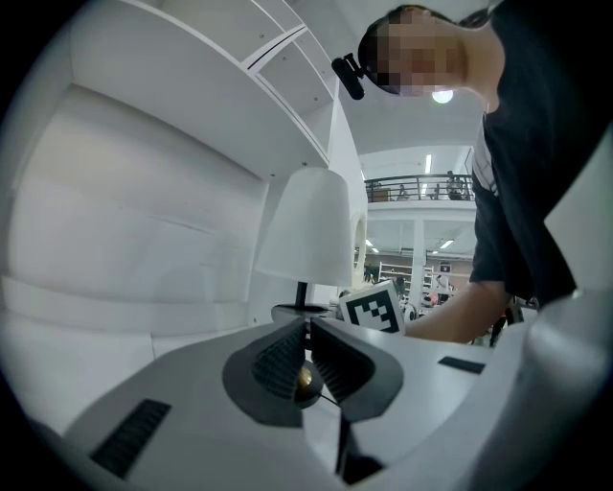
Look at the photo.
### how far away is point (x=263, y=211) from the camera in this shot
About 463 mm.

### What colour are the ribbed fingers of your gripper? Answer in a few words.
Black

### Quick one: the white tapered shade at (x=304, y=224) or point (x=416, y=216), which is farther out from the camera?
Point (x=416, y=216).

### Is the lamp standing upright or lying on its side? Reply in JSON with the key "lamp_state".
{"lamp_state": "upright"}

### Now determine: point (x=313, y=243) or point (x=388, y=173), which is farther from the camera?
Point (x=388, y=173).

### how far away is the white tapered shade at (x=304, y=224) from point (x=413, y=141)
About 5236 mm.

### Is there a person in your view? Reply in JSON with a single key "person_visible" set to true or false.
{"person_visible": true}

